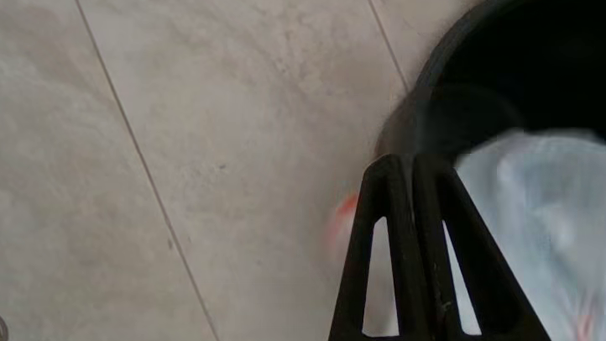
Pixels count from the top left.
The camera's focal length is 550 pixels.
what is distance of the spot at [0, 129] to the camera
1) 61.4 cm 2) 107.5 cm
1
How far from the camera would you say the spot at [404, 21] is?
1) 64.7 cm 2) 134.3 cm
1
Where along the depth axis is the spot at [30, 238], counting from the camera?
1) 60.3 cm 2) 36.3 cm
1
